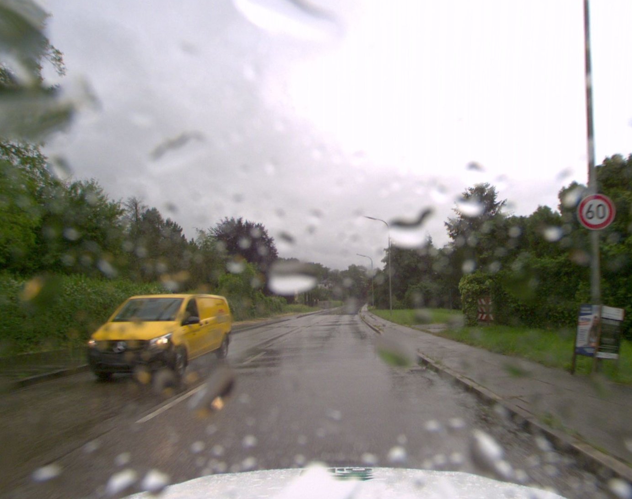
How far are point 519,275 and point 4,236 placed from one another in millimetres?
17525

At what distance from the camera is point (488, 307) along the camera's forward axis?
20.6m

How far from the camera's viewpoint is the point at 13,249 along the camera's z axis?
699 inches

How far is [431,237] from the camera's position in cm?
7420

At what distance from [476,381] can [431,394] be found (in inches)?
37.6

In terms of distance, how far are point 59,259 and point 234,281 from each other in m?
18.6

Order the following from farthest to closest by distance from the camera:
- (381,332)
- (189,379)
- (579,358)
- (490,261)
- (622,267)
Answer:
(381,332) → (490,261) → (622,267) → (189,379) → (579,358)

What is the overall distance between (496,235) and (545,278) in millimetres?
3060

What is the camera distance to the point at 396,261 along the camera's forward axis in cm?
7474

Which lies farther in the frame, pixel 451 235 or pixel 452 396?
pixel 451 235

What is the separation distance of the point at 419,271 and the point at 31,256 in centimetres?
6091

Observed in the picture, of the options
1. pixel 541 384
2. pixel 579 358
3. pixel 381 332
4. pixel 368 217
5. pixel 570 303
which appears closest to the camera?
pixel 541 384

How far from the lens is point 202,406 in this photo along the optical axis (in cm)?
666

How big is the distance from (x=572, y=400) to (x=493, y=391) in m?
1.12

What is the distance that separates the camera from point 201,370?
35.2 ft

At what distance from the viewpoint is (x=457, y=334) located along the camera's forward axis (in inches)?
587

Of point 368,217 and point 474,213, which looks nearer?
point 368,217

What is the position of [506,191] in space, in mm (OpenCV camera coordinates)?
(3385, -990, 7898)

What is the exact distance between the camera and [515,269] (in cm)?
1674

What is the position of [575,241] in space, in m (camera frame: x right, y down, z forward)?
(7.72, -0.21, 13.03)

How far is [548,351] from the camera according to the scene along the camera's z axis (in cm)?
908

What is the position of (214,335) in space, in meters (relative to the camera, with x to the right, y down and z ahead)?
(-2.76, 2.35, 12.05)

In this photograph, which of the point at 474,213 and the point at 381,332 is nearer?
the point at 381,332
